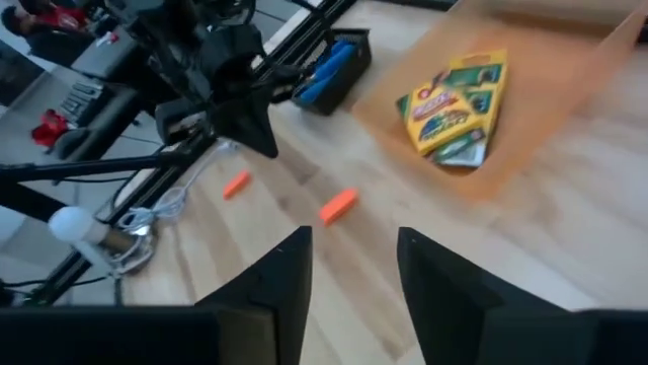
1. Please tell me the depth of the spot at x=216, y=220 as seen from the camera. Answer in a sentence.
The distance from the camera to the spot at x=216, y=220 is 55.4 cm.
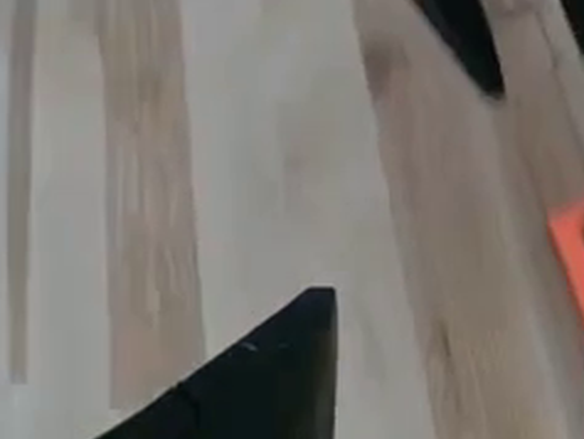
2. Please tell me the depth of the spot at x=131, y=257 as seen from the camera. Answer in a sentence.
The distance from the camera to the spot at x=131, y=257 is 36.6 cm.
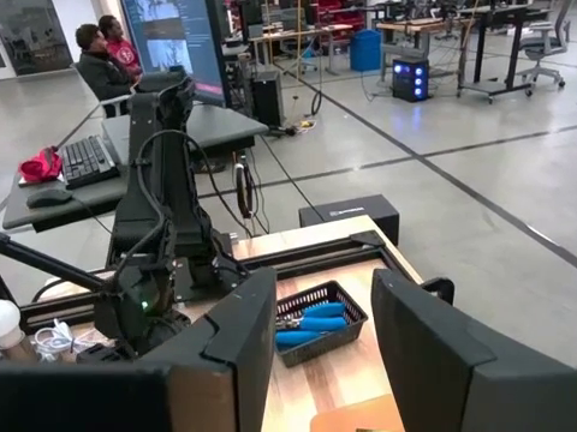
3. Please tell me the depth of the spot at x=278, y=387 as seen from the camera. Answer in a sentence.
The distance from the camera to the spot at x=278, y=387 is 58.4 cm.
